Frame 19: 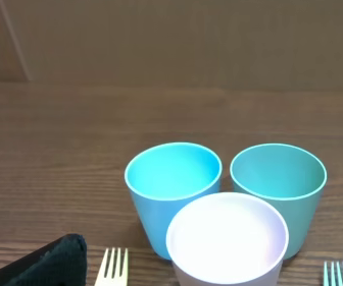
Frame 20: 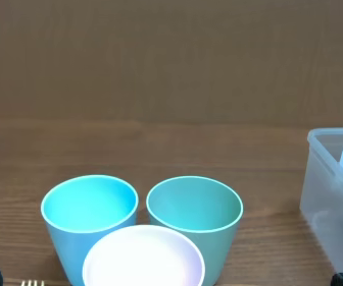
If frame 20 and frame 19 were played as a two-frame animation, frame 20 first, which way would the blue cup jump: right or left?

right

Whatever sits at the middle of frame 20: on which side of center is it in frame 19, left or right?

right

